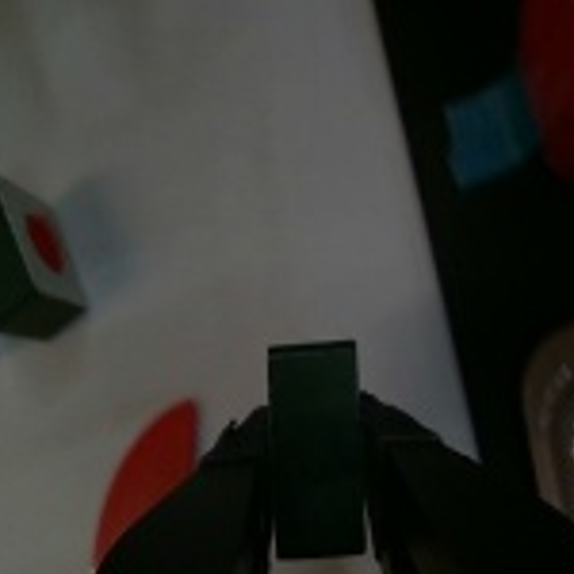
Camera distance of point <185, 147>? Roughly is fine. -> 9 inches.
I need to know which of point <116, 151> and point <556, 147> is farther from the camera. -> It's point <116, 151>.
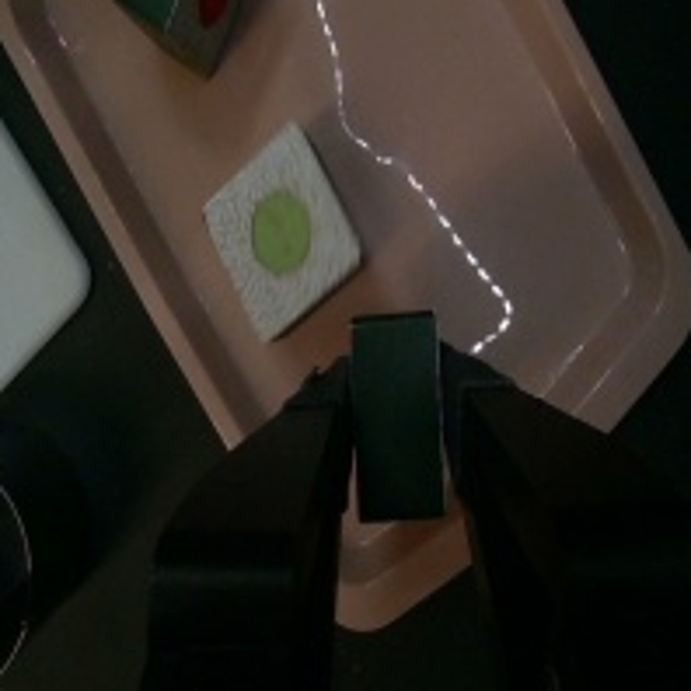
Camera distance of the pink tray at <563, 151>? Roughly is fine. -> 7 inches.
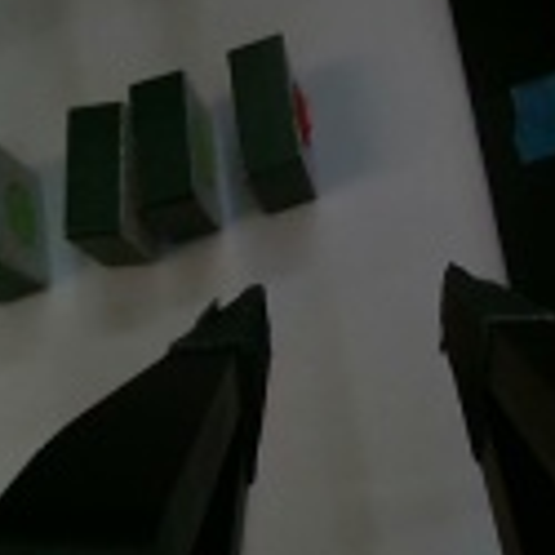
Camera distance of the sushi blocks at <179, 153>? Roughly is fine. -> 9 inches.
